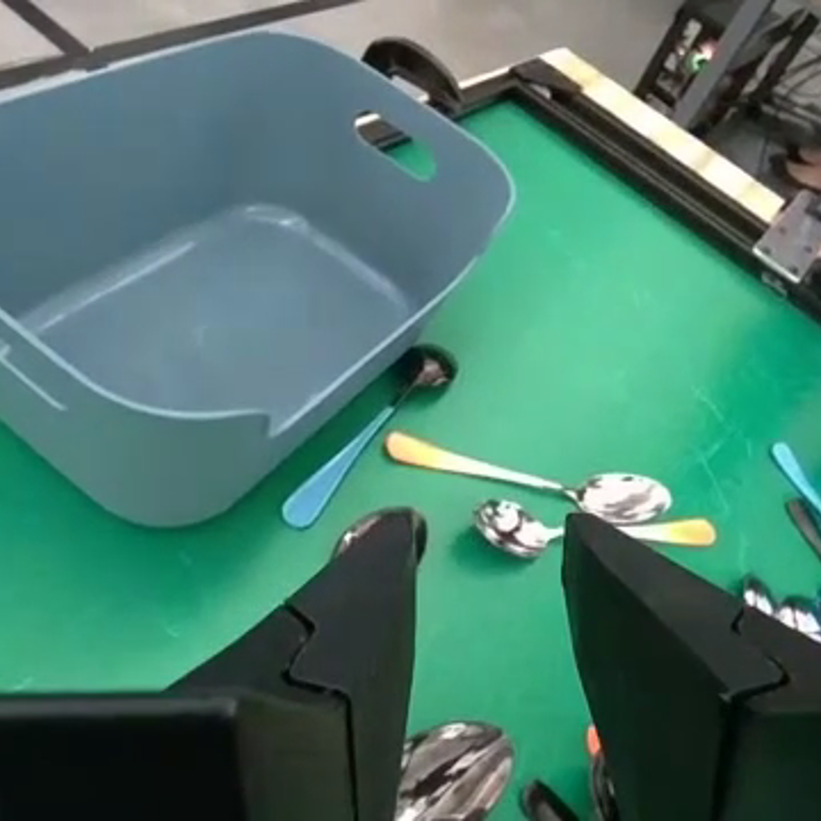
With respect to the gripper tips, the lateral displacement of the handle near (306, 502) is sixty-nine millimetres left.
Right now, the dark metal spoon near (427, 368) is three hundred forty-six millimetres from the gripper tips.
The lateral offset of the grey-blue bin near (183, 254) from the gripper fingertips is one hundred fifty-six millimetres left.
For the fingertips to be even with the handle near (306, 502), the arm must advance two hundred thirty-nine millimetres.
